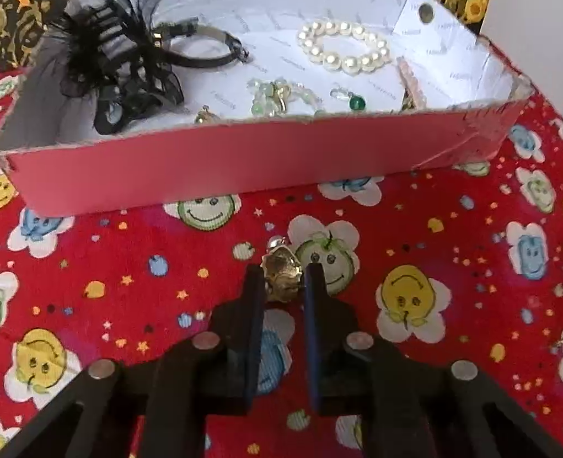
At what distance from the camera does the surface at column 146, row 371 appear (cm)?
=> 7.5 cm
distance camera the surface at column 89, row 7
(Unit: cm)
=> 17.8 cm
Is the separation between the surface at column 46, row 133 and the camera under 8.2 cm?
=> nope
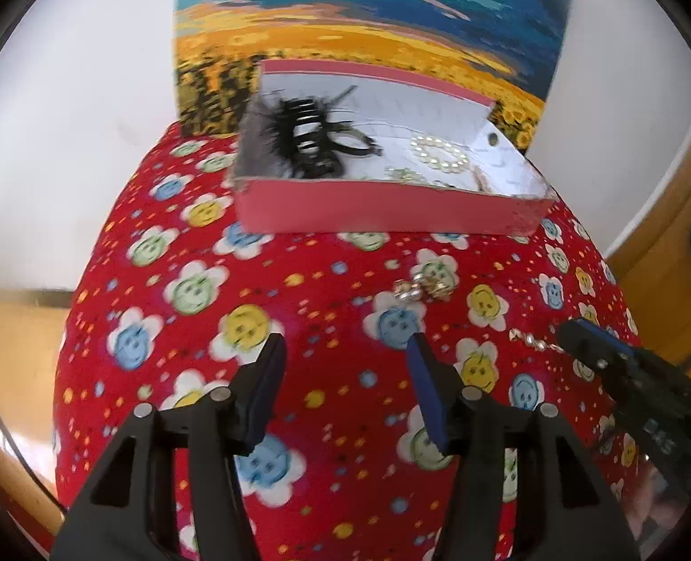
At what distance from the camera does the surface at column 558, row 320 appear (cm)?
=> 18.0 cm
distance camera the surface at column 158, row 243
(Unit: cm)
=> 16.4 cm
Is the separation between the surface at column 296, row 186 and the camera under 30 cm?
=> yep
